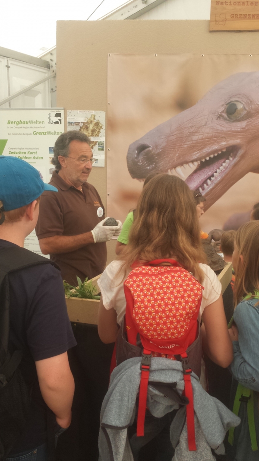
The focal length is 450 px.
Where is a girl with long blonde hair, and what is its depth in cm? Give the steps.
Pixel: (172, 242)
Edges: (149, 181), (216, 362)
Size in pixels = sqrt((216 - 149)**2 + (362 - 181)**2) = 193 px
True size ~ 63.5 cm
Distance = focal length * true size / size in pixels = 450 * 63.5 / 193 = 148.1 cm
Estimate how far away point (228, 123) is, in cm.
305.8
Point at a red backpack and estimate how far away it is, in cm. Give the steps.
Pixel: (162, 327)
Edges: (157, 260), (189, 449)
Size in pixels = sqrt((189 - 157)**2 + (449 - 260)**2) = 192 px
True size ~ 57.1 cm
Distance = focal length * true size / size in pixels = 450 * 57.1 / 192 = 133.8 cm
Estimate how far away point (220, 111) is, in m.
3.065
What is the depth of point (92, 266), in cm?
250.3
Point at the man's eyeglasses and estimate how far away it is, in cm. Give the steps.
Pixel: (83, 160)
Edges: (68, 157), (95, 162)
Size in pixels = sqrt((95 - 68)**2 + (162 - 157)**2) = 27 px
True size ~ 15.3 cm
Distance = focal length * true size / size in pixels = 450 * 15.3 / 27 = 255.0 cm
